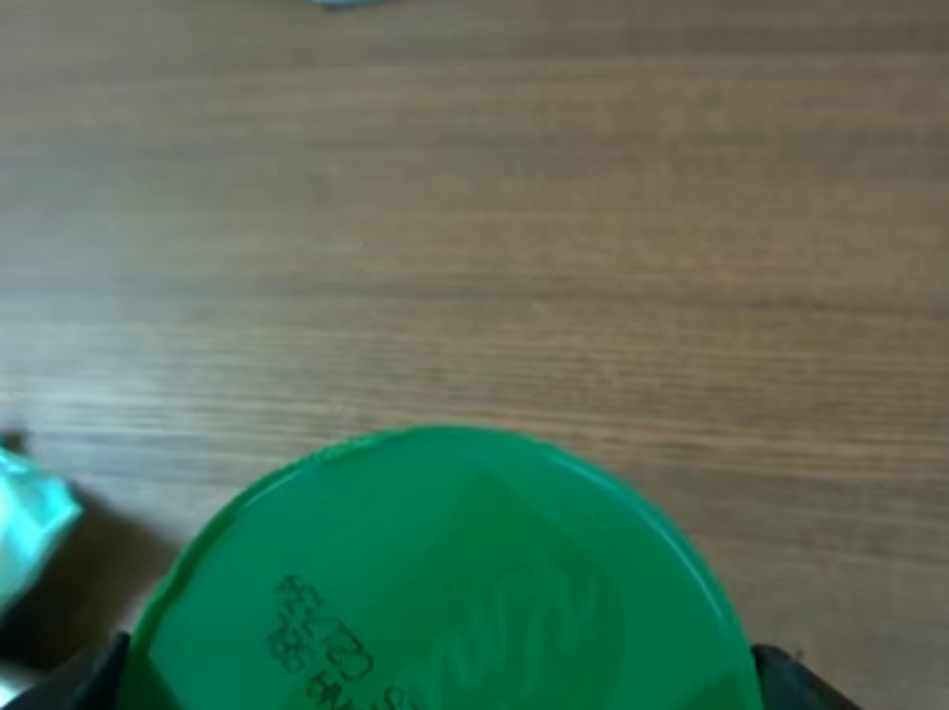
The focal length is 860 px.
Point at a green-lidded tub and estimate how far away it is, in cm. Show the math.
Location: (438, 674)
Edges: (136, 638), (743, 638)
Size in pixels = 743 − 136 = 607 px
Real size ≈ 5.9 cm
Depth = focal length × real size / size in pixels = 860 × 5.9 / 607 = 8.4 cm
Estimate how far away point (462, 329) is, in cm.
27.4
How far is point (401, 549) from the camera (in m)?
0.084
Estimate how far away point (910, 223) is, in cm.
26.2
